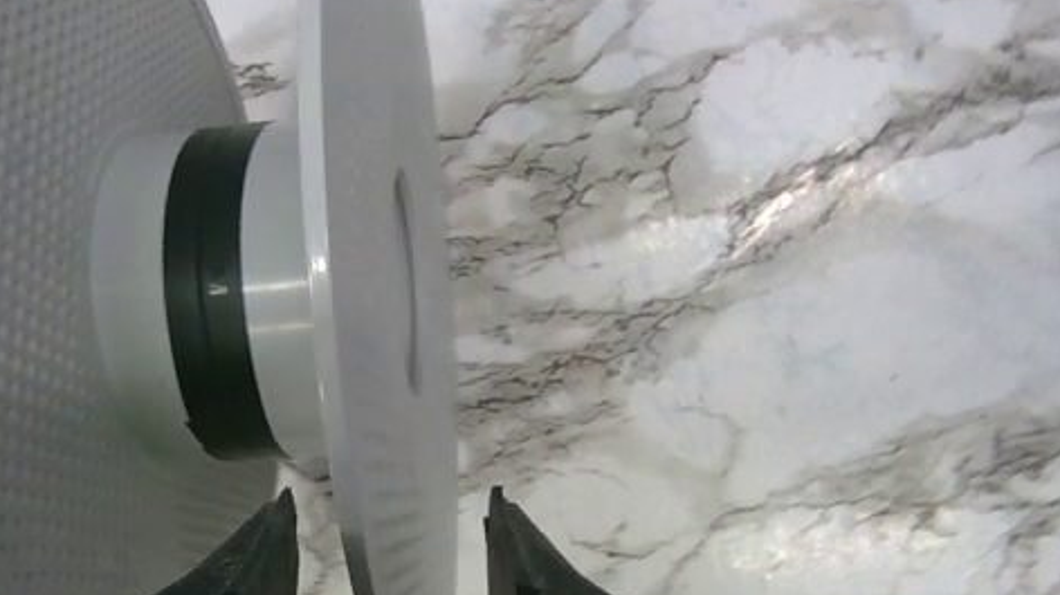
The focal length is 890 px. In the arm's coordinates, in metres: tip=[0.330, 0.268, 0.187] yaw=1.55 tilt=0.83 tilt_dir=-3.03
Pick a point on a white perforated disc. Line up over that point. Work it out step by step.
White perforated disc: at (50, 34)
Spot straight below the gripper: (392, 527)
Gap right in the picture ≈ -0.065 m
Gap up in the picture ≈ 0.090 m
Picture right, in the arm's axes = (cos(yaw), sin(yaw)) = (cos(1.55), sin(1.55)) = (0.021, 1.000)
Picture up, in the arm's axes = (-sin(yaw), cos(yaw)) = (-1.000, 0.021)
Move = gap right · picture right + gap up · picture up = -0.065 · (0.021, 1.000) + 0.090 · (-1.000, 0.021) = (-0.091, -0.063) m
Target = tip + move = (0.330, 0.268) + (-0.091, -0.063) = (0.239, 0.205) m
Distance to move = √((-0.091)² + (-0.063)²) = 0.111 m
Lined up to begin with (within 0.02 m)? 0.111 ≥ 0.02, so no
